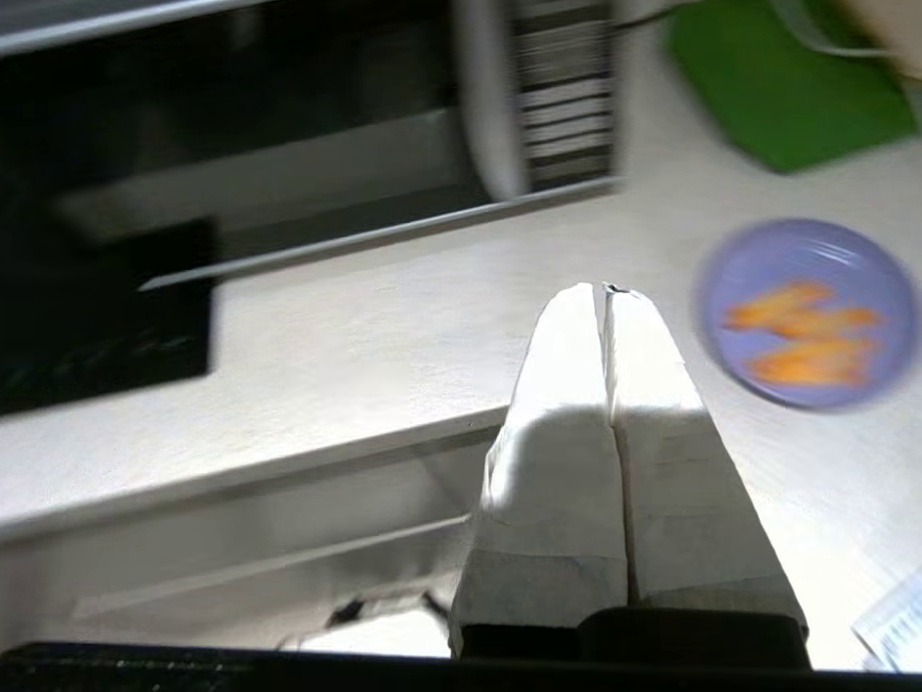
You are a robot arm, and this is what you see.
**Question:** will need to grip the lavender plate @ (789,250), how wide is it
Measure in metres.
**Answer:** That'd be about 0.201m.

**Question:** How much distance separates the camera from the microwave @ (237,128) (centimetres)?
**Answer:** I'd say 48.0cm.

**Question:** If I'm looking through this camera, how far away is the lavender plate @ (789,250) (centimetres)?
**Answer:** The camera is 62.9cm from the lavender plate @ (789,250).

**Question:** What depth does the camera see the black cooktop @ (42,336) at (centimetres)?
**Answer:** The camera is 66.0cm from the black cooktop @ (42,336).

